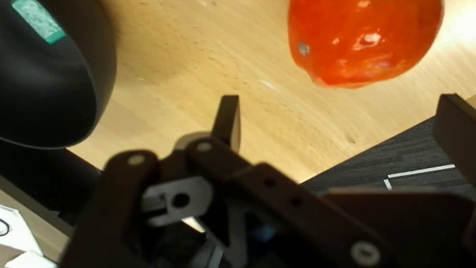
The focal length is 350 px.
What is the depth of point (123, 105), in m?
0.337
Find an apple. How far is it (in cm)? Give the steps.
Position in the image: (367, 3)
Endpoints: (289, 9), (442, 9)
Span in the image = 442 - 289 = 153 px
Actual span ~ 7.3 cm
Distance = focal length * actual span / span in the image = 350 * 7.3 / 153 = 16.7 cm
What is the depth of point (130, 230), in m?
0.081
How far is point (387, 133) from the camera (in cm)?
29.1
